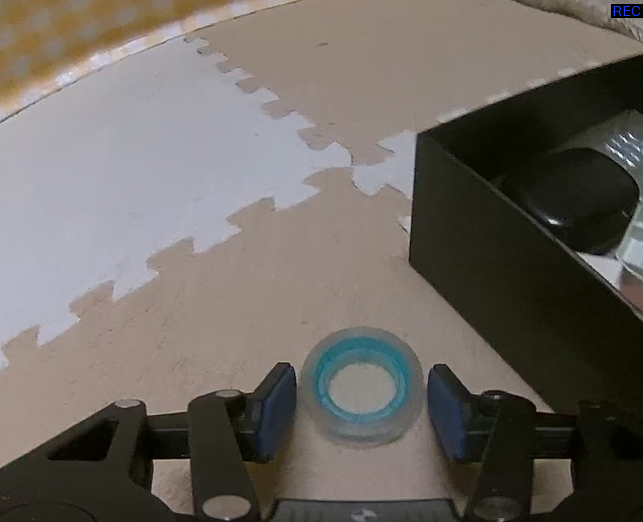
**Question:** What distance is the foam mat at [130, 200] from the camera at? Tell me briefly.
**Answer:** 25.3 centimetres, roughly.

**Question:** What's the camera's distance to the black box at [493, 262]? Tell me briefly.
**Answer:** Somewhere near 14.7 centimetres.

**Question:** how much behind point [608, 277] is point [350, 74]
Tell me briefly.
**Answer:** The gap is 17.6 centimetres.

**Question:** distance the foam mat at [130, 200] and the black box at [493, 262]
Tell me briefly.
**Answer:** Approximately 20.4 centimetres.

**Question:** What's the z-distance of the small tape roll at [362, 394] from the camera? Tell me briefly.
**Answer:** I'd say 16.6 centimetres.

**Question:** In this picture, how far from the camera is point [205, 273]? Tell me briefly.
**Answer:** Roughly 21.2 centimetres from the viewpoint.

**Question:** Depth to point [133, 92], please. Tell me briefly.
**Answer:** 34.5 centimetres or so.

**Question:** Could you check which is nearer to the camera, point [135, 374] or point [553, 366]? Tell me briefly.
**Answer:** Point [553, 366] sits closer.

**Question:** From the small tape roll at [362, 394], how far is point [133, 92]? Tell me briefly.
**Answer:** About 31.4 centimetres apart.

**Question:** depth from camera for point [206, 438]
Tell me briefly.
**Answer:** Close to 8.4 centimetres.

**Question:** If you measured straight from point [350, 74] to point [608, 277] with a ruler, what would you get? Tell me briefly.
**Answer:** Just about 24.6 centimetres.

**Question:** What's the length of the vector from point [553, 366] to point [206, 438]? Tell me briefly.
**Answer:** Close to 11.8 centimetres.

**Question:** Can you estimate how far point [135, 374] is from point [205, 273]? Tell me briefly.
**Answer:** Straight line: 5.8 centimetres.

